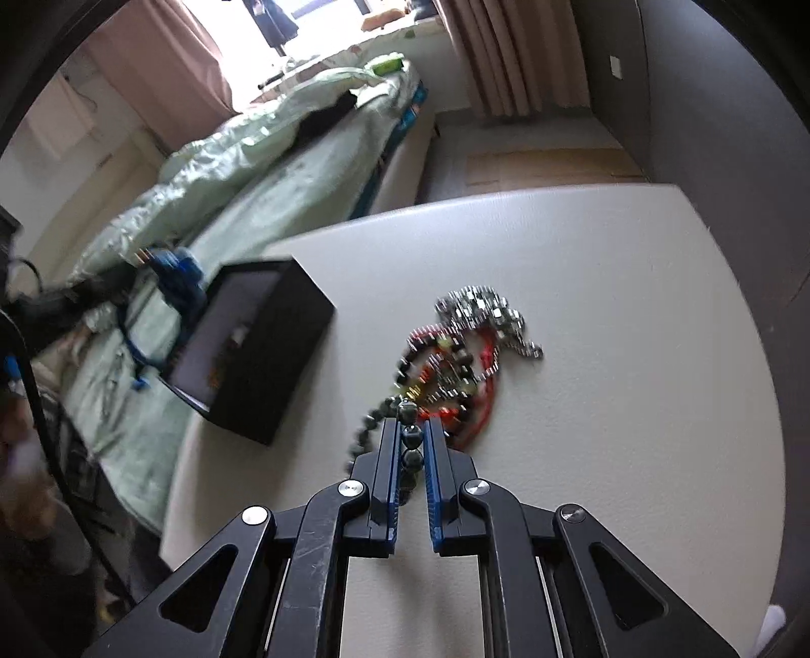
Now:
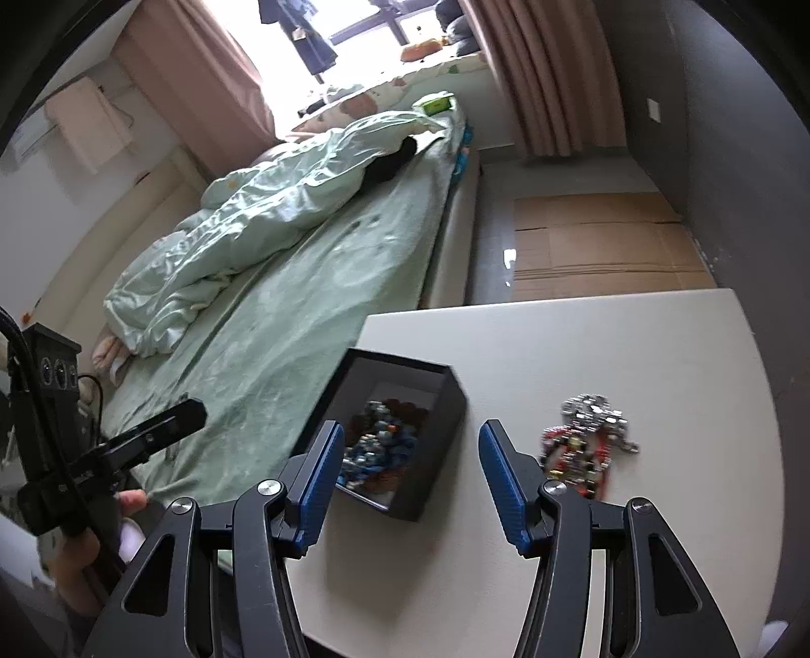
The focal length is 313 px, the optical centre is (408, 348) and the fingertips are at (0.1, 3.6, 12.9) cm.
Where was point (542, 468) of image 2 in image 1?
[402, 379]
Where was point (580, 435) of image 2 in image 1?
[455, 334]
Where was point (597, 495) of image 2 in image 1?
[480, 418]
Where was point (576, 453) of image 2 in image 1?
[448, 357]
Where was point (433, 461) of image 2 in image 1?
[278, 371]
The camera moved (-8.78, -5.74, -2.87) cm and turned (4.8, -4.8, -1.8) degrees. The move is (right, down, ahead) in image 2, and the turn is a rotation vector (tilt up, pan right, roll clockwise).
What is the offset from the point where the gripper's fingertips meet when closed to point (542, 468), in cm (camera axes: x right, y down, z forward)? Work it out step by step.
Match in image 1: (402, 379)
Lens distortion: too large to triangulate
Depth ≈ 20.4 cm
Right of the camera ≈ 9.9 cm
Down from the camera ≈ 8.8 cm
From the fingertips = (right, down, depth) - fingertips = (9.9, 8.8, 20.4) - (0.1, 3.6, 12.9) = (9.8, 5.2, 7.5) cm
Would the fingertips close on that exact spot? no
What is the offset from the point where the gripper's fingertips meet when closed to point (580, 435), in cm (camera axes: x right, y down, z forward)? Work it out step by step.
Match in image 1: (455, 334)
Lens distortion: too large to triangulate
Depth ≈ 20.5 cm
Right of the camera ≈ 13.0 cm
Down from the camera ≈ 6.5 cm
From the fingertips = (right, down, depth) - fingertips = (13.0, 6.5, 20.5) - (0.1, 3.6, 12.9) = (12.9, 2.9, 7.6) cm
Would the fingertips close on that exact spot? no
